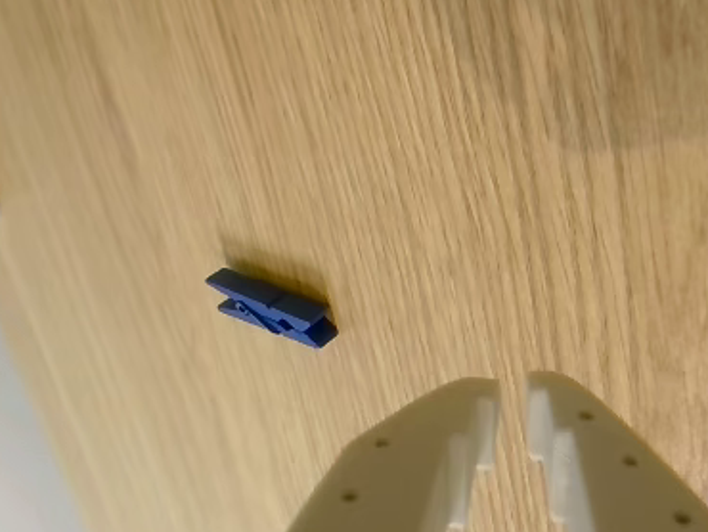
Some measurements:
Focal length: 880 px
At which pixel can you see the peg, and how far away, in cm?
(270, 305), 24.0 centimetres
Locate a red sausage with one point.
not visible
